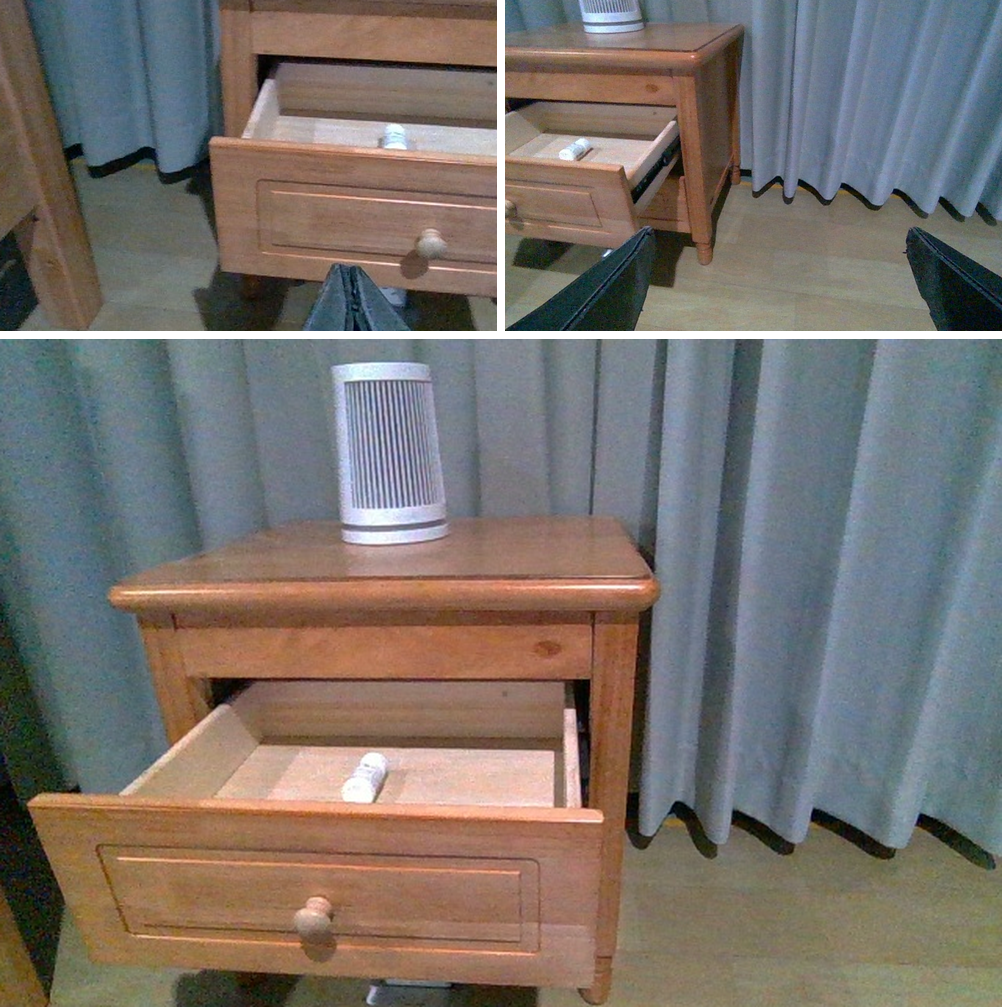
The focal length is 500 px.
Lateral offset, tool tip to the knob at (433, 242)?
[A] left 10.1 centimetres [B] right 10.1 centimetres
[B] right 10.1 centimetres
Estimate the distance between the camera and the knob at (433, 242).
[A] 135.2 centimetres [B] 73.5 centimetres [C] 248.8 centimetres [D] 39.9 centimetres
[D] 39.9 centimetres
